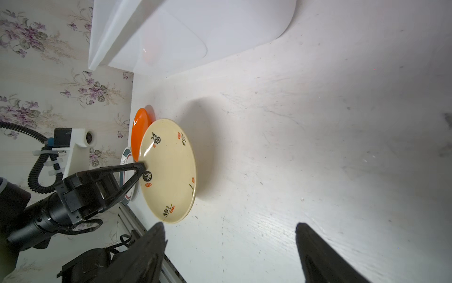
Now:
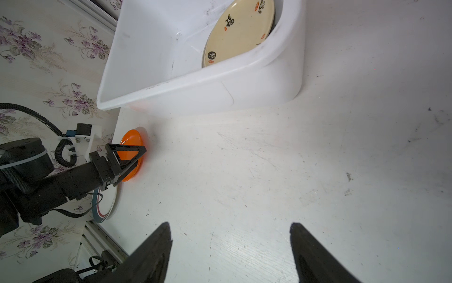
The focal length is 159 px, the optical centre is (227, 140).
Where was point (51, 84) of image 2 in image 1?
[64, 74]
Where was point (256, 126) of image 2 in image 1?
[269, 71]
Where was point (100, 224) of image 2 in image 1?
[128, 206]
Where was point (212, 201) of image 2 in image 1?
[221, 179]
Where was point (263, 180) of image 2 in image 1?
[283, 146]
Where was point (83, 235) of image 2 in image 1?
[118, 215]
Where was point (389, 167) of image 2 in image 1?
out of view
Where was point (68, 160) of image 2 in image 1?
moved
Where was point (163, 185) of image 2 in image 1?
hidden
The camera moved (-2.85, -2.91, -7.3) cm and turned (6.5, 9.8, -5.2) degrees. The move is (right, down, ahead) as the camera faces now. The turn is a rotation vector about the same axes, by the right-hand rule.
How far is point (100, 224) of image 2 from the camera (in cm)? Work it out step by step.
In image 1: (128, 206)
Lens distortion: small, but non-square pixels can throw off triangulation
Depth ≈ 54.6 cm
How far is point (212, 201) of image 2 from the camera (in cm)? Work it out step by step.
In image 1: (221, 179)
Lens distortion: small
With the camera's turn undone = (221, 179) rotated by (-6.5, -9.8, 5.2) degrees = (188, 198)
Disparity in x = 188 − 212 = -24 px
Pixels from centre = 188 − 227 = -39 px
Depth = (focal length × move right − pixels from centre × move ahead) ÷ disparity = (159 × (-2.85) − (-39) × (-7.3)) ÷ (-24) = (-453.15 − 284.7) ÷ (-24) = -737.85 ÷ (-24) = 30.7 cm
